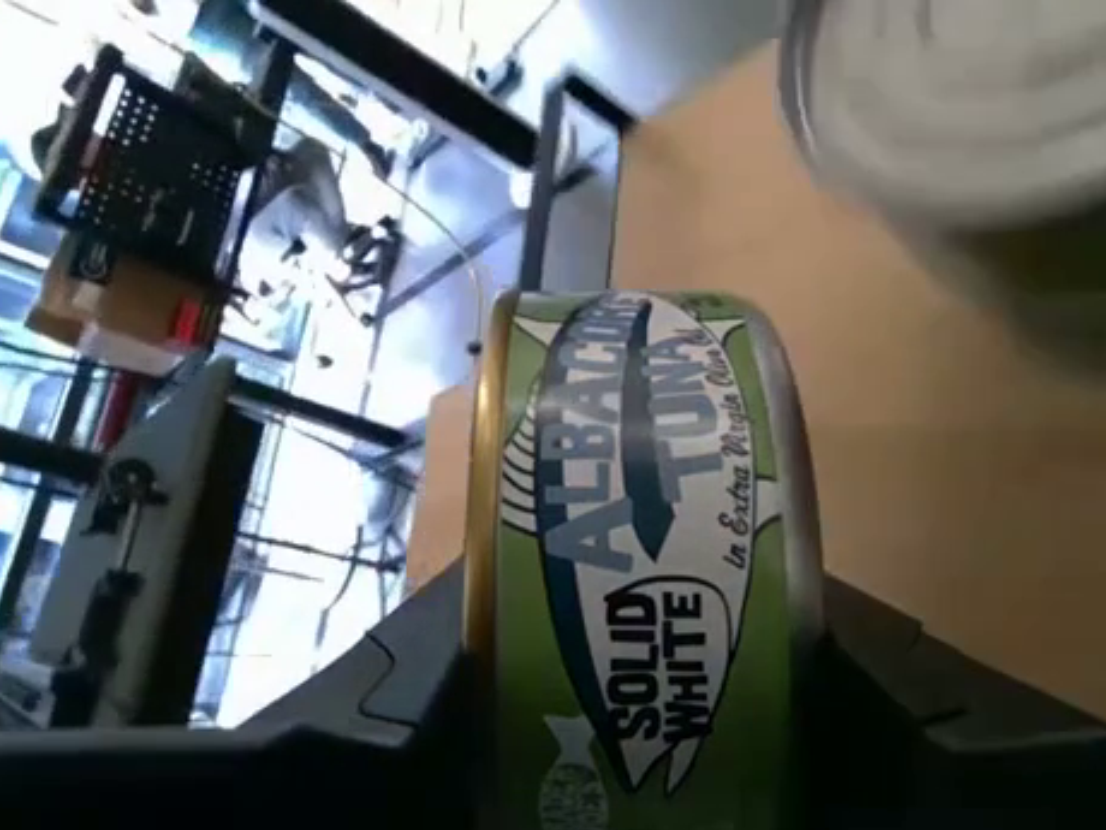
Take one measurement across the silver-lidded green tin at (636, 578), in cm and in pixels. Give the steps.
Real size ≈ 3.5 cm
Edge pixels: (470, 578), (821, 578)
Apparent size = 821 − 470 = 351 px
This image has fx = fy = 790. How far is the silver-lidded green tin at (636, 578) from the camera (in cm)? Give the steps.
Depth = focal length × real size / apparent size = 790 × 3.5 / 351 = 7.9 cm
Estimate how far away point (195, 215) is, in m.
2.010
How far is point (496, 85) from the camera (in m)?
3.048
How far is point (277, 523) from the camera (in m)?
2.671
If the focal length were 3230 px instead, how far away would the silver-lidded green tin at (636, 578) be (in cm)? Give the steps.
Depth = focal length × real size / apparent size = 3230 × 3.5 / 351 = 32.2 cm
